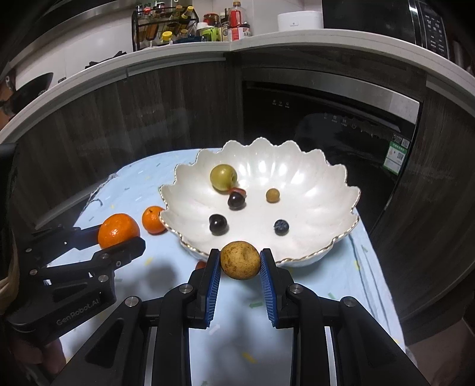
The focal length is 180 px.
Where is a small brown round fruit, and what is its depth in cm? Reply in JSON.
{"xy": [240, 260], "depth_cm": 10.5}
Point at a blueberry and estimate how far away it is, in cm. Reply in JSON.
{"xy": [280, 226], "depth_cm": 24.3}
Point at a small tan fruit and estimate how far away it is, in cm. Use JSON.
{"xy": [272, 195], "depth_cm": 29.3}
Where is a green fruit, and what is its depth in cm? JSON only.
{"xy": [223, 177], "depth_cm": 30.6}
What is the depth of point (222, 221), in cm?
25.0
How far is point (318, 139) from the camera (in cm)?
44.7
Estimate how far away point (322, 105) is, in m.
0.381
